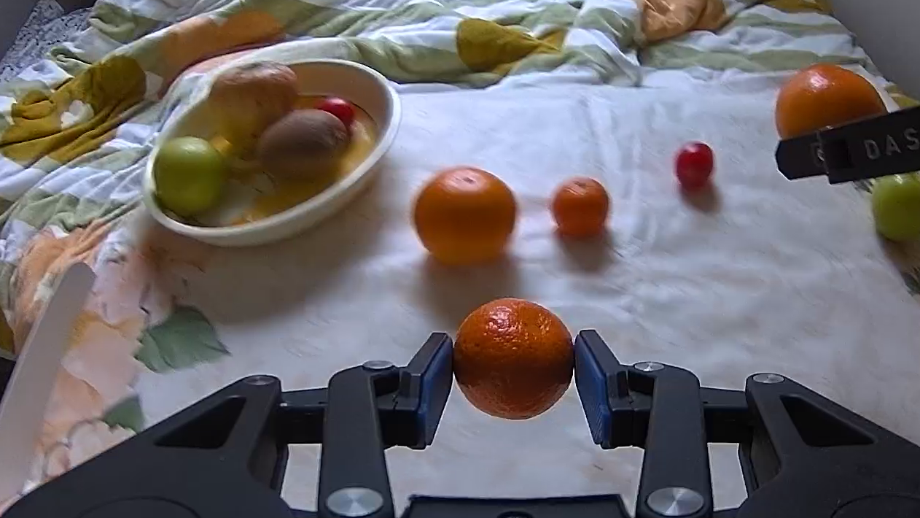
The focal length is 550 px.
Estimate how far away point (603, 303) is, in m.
0.287
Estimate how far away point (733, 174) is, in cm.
35.7
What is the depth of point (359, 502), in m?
0.061
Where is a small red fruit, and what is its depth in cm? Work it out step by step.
Position in the image: (695, 161)
Edges: (694, 142), (694, 189)
Size in pixels = 189 - 142 = 47 px
True size: about 3.1 cm
Distance from the camera = focal length * true size / size in pixels = 550 * 3.1 / 47 = 36.3 cm
